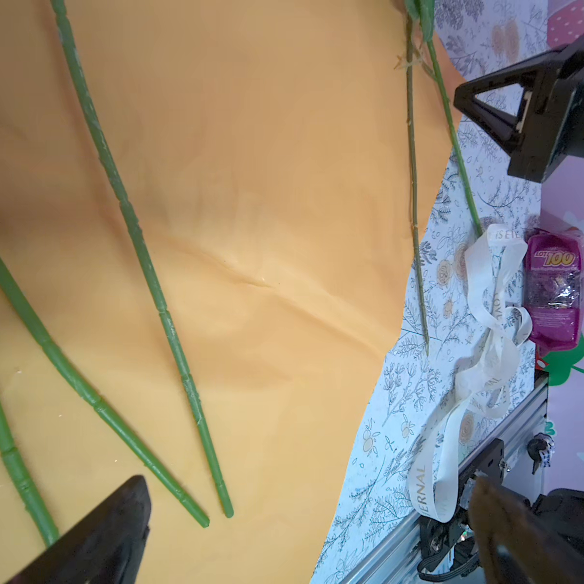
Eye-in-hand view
The length of the purple snack packet is about 0.16m.
Seen from the camera, the cream ribbon lies at a depth of 0.42m.
The distance from the cream ribbon at (501, 357) to the purple snack packet at (553, 288) is 0.13m.
